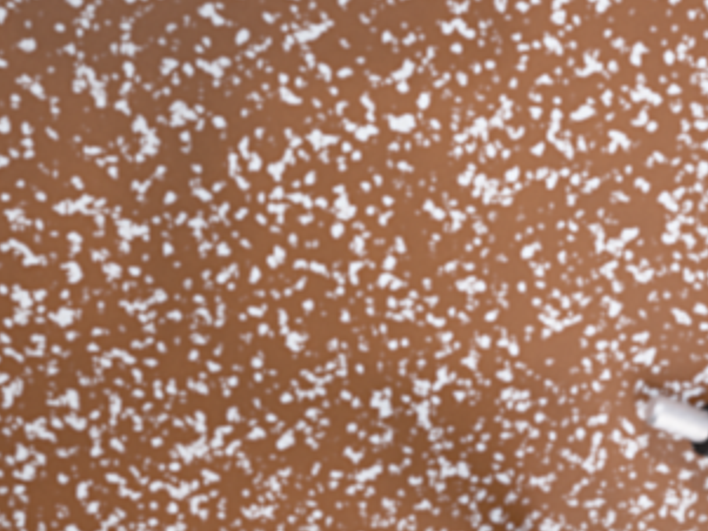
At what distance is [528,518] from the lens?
109mm

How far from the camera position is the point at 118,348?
0.113 metres

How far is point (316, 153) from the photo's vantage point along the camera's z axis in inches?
3.97

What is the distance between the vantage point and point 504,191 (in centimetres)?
9.7

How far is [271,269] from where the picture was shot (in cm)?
10.6

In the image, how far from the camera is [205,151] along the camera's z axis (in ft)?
0.339

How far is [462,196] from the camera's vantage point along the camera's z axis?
3.87 inches
